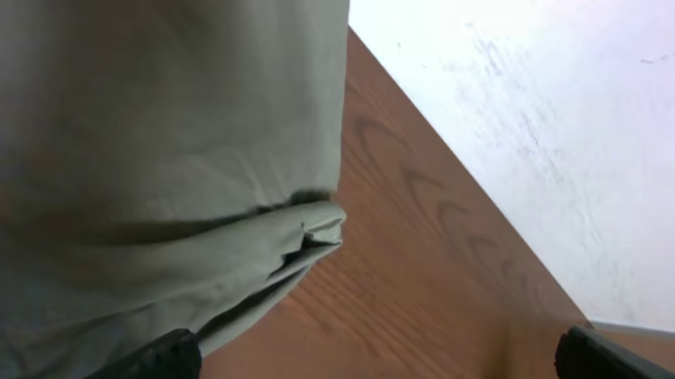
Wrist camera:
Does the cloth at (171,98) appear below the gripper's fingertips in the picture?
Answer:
No.
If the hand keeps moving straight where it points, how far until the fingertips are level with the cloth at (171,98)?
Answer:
Depth-wise, along the approach, the cloth at (171,98) lies in front of the fingers by 6 inches.
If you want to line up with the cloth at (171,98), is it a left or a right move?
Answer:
With respect to the fingers, the cloth at (171,98) is located on the left.
